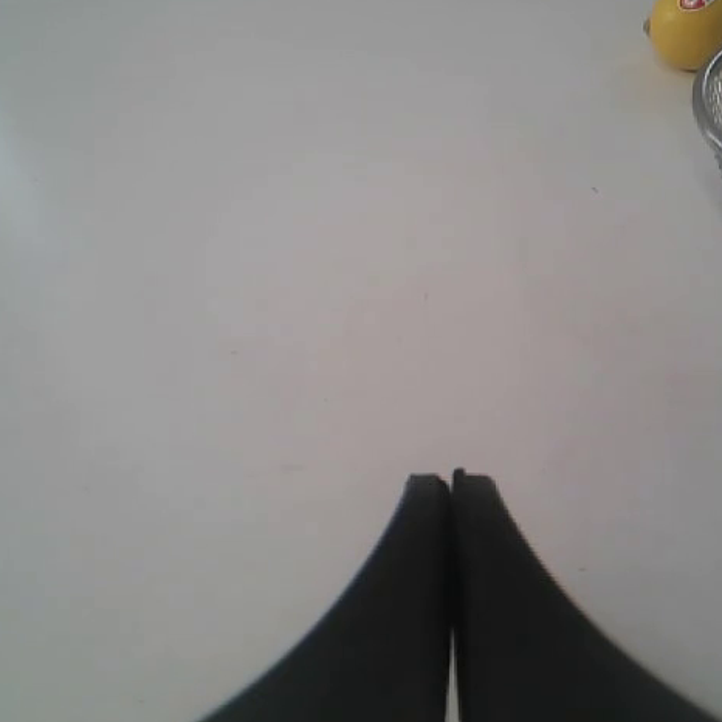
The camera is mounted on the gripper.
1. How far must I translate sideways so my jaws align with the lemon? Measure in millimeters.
Right 148 millimetres
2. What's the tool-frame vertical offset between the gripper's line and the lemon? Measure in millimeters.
Up 80 millimetres
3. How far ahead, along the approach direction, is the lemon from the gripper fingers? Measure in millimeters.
390 millimetres
